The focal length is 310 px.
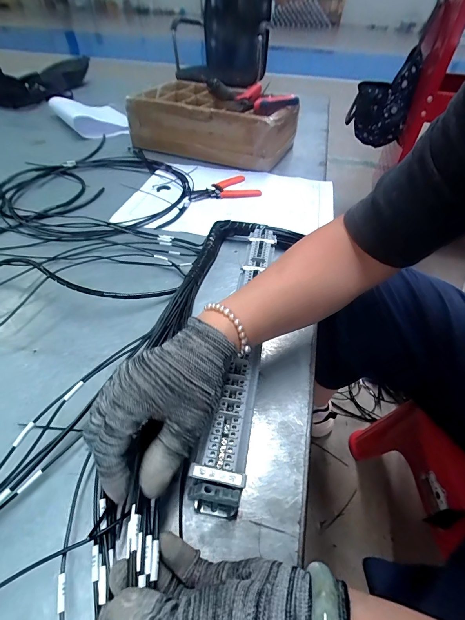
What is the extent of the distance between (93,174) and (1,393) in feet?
1.935

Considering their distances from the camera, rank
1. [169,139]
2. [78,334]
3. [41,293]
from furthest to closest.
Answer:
[169,139] → [41,293] → [78,334]

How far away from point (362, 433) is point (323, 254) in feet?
1.932

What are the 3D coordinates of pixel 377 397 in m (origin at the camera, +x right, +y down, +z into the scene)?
(0.388, 0.234, 0.820)

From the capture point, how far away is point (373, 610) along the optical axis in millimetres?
165

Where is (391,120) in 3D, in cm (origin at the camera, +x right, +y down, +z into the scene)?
(61.5, -73.1, 118.4)

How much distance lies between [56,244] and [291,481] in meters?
0.516

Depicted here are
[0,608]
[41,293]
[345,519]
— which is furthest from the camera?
[345,519]

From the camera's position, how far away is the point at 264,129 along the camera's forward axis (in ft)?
2.351

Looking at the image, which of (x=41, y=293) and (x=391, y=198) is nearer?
(x=391, y=198)

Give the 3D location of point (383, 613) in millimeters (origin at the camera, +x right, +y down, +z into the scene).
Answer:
(81, 163, 165)

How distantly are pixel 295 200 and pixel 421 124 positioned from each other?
0.663m

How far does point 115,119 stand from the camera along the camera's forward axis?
1.271 meters

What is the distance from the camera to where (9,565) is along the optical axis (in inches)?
9.25

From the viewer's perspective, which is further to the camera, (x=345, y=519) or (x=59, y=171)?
(x=59, y=171)

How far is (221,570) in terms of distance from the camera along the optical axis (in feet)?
0.689

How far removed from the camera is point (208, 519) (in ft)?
0.846

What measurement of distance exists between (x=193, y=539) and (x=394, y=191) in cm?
34.0

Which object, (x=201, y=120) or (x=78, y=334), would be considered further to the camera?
(x=201, y=120)

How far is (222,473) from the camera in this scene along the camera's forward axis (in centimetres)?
23.7

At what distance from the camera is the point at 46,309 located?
1.380 ft

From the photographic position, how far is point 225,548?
0.805 feet

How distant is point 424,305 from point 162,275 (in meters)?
0.371
